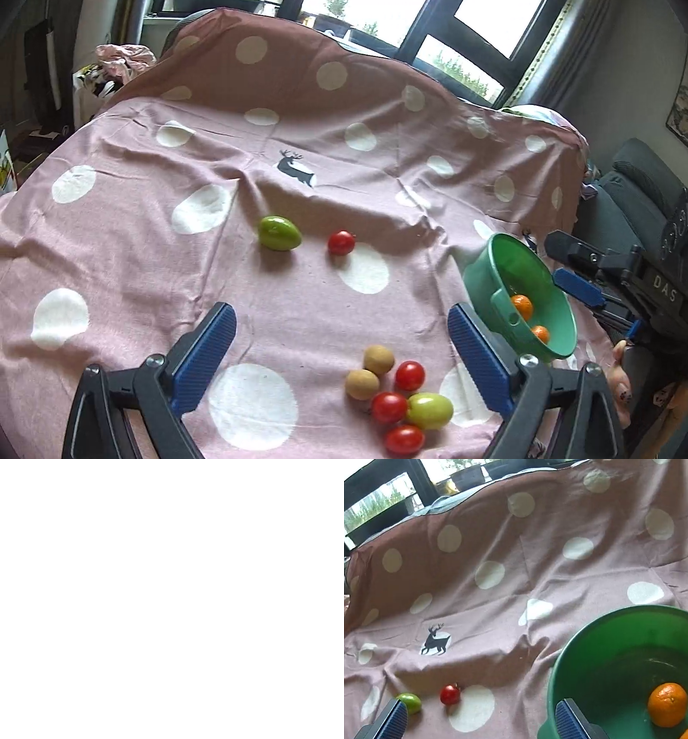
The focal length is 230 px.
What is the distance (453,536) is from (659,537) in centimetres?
48.2

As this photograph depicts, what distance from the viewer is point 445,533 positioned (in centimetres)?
56.9

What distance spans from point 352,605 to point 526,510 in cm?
57.5

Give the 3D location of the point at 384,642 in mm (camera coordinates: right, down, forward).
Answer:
(-299, 93, 470)

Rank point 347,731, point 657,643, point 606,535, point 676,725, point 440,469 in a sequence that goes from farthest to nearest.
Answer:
point 440,469 → point 606,535 → point 347,731 → point 657,643 → point 676,725

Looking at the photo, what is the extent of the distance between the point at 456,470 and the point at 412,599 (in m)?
0.910

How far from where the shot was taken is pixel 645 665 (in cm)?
24.7

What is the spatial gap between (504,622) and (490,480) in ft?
3.517

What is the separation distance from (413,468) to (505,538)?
83.2 cm

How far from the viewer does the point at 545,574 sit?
18.41 inches

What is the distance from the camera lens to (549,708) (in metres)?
0.173

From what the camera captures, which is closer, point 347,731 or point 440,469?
point 347,731

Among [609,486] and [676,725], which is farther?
[609,486]

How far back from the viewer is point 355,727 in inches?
11.36

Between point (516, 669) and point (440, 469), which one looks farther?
point (440, 469)

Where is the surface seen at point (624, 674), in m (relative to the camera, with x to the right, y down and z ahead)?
(0.133, 0.083, 0.250)

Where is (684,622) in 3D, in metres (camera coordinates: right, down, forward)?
(0.190, 0.017, 0.213)

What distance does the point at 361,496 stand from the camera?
101.0 cm

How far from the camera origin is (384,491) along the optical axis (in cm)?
107.6

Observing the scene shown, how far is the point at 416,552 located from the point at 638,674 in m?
0.577

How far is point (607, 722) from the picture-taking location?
21.5 centimetres

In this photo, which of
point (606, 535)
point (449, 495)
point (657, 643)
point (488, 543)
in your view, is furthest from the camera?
point (449, 495)

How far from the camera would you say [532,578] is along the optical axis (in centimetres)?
46.7
